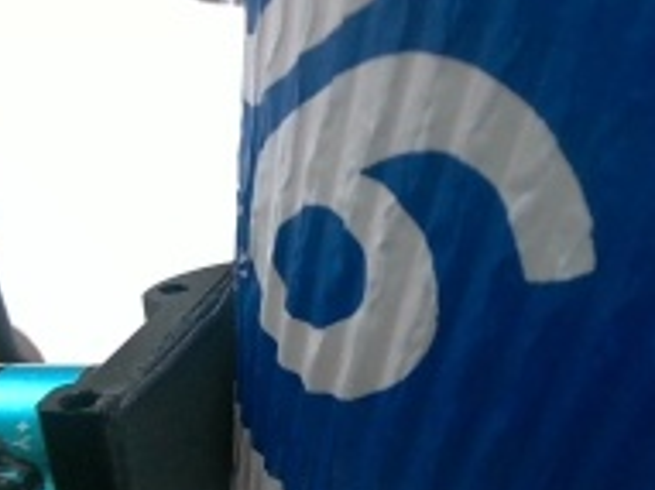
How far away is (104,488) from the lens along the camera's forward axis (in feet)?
0.218

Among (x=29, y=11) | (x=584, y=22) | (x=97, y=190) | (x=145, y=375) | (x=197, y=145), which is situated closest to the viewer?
(x=584, y=22)

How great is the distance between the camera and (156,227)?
0.296 metres

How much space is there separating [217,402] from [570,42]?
5.4cm

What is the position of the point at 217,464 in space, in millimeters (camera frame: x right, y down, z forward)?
(-12, 24, 83)

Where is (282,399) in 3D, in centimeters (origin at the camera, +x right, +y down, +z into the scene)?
(-0.4, 1.5, 7.1)

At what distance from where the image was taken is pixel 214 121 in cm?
37.5

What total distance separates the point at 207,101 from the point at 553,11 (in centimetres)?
36.0

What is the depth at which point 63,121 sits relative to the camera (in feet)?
1.213

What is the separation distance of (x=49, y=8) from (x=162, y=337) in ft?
1.547

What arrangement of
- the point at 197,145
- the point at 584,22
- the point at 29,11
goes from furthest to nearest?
the point at 29,11 → the point at 197,145 → the point at 584,22

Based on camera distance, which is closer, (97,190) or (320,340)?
(320,340)

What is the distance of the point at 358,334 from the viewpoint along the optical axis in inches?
2.40

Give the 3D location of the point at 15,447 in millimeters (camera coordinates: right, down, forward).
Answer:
(-30, 20, 78)

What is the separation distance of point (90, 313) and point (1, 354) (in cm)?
4.6

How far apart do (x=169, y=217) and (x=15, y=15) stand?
0.253 m

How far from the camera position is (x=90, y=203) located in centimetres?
31.0

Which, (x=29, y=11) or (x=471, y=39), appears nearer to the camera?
(x=471, y=39)

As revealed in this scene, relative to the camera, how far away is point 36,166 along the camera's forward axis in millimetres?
332

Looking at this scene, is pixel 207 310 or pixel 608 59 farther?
pixel 207 310

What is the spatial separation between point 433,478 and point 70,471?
3.1 cm

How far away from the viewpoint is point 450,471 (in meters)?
0.059

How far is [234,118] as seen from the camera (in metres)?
0.381
